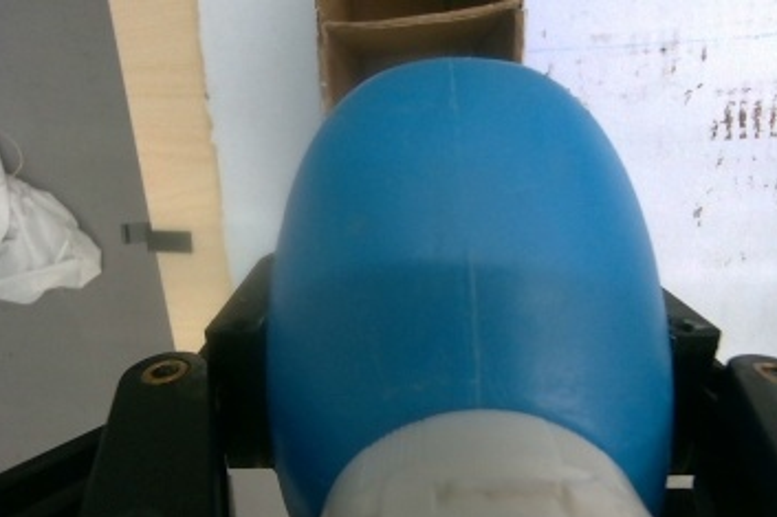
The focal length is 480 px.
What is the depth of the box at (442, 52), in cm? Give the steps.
Physical size ≈ 9.8 cm
Opposite edges: (320, 52), (520, 52)
Size in pixels = 520 - 320 = 200 px
Depth = focal length · physical size / size in pixels = 480 · 9.8 / 200 = 23.5 cm
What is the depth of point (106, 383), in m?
1.267
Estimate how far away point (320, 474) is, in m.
0.065
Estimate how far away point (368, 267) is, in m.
0.066
